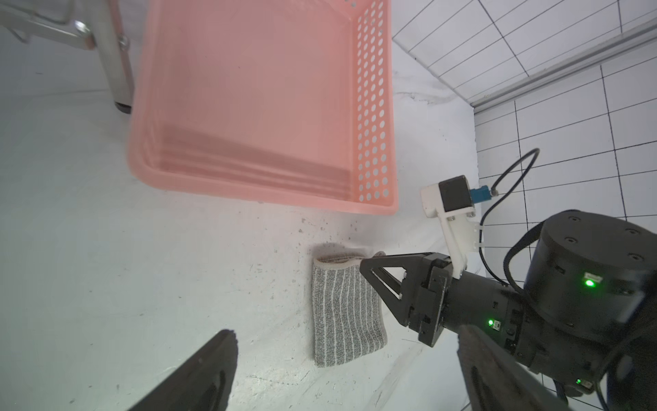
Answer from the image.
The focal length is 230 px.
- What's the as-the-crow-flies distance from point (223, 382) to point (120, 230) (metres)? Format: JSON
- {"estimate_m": 0.175}
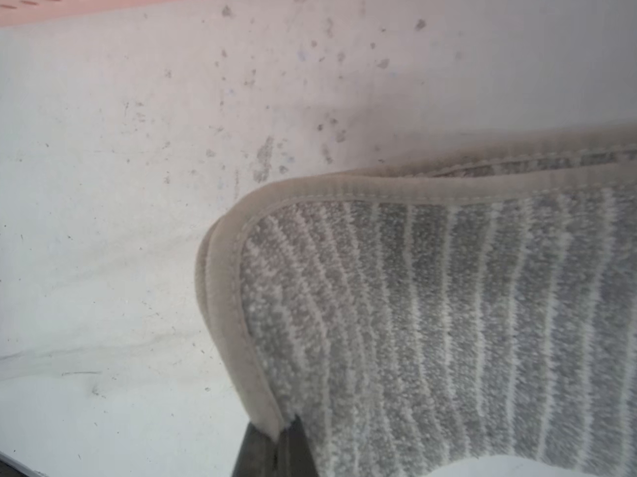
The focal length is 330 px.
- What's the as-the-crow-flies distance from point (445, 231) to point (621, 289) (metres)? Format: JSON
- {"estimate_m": 0.061}
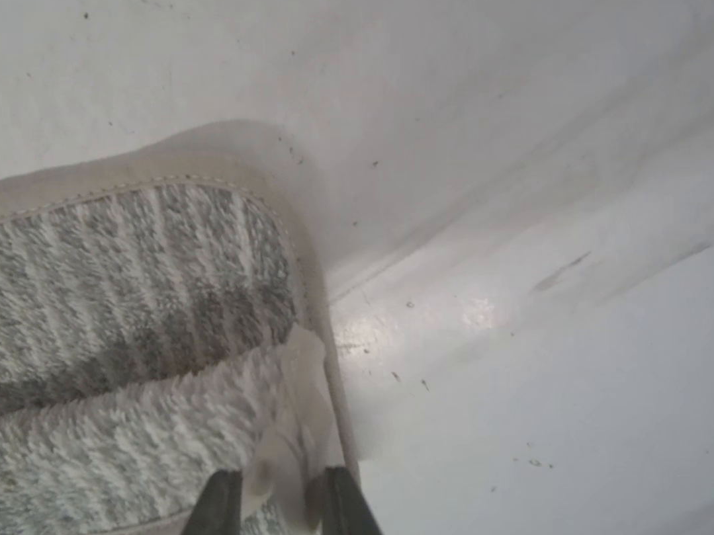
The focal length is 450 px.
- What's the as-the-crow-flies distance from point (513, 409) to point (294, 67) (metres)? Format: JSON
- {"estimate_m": 0.116}
